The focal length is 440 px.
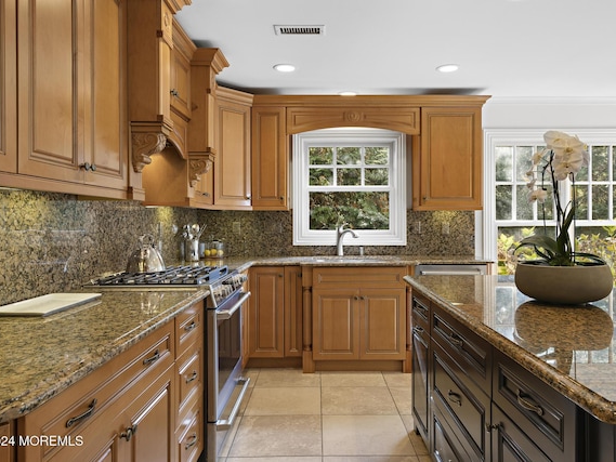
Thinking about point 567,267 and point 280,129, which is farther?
point 280,129

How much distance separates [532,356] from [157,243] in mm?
2828

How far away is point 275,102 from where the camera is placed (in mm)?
3942

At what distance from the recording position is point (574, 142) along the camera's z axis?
1.42 metres

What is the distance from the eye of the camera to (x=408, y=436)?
2.51 meters

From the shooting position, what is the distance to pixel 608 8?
8.13 feet

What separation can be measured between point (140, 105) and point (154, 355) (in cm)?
116

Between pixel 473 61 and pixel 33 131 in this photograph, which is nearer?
pixel 33 131

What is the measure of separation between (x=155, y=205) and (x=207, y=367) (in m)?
1.20

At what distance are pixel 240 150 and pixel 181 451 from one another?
101 inches

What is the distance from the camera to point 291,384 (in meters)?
3.40

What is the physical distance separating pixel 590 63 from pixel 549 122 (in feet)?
3.33

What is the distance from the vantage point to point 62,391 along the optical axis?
93cm

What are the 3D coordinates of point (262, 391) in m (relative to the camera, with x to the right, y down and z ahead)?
(-0.33, 1.18, 3.26)

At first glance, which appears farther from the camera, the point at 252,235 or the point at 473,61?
the point at 252,235

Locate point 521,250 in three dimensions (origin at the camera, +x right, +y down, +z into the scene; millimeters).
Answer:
(2134, 195, 4350)

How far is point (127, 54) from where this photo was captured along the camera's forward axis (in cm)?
206

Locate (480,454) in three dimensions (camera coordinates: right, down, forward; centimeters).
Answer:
(58, 75, 147)

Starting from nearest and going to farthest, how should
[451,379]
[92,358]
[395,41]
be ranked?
1. [92,358]
2. [451,379]
3. [395,41]

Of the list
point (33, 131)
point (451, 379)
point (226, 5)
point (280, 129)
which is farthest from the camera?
point (280, 129)

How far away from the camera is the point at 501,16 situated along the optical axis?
258cm

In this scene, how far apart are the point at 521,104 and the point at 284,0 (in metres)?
2.91

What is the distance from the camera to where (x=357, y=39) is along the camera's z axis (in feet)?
9.56
